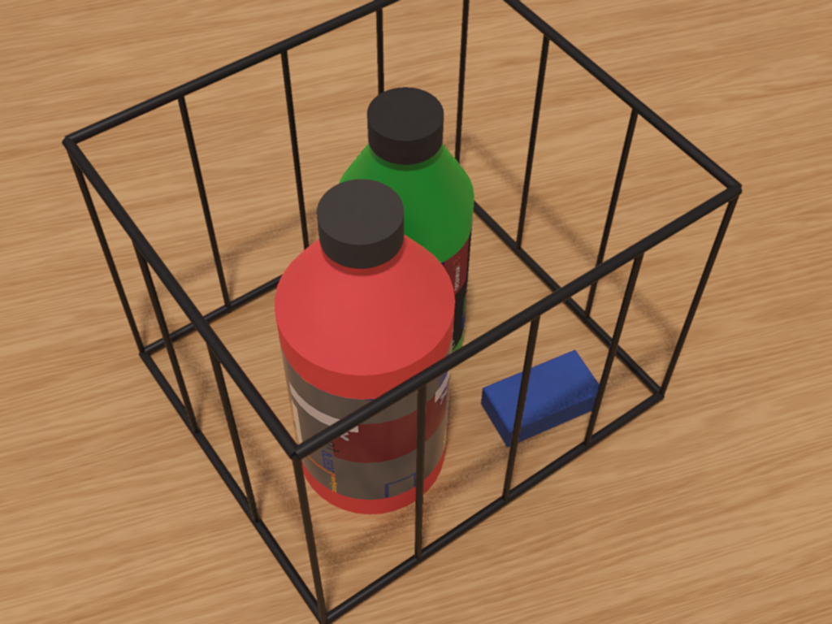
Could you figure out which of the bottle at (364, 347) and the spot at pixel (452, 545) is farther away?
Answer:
the spot at pixel (452, 545)
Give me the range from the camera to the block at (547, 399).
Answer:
approximately 49.5 cm
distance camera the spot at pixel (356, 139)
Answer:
approximately 61.7 cm
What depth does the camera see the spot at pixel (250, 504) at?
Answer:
approximately 45.4 cm
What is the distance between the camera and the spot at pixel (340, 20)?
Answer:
approximately 44.8 cm
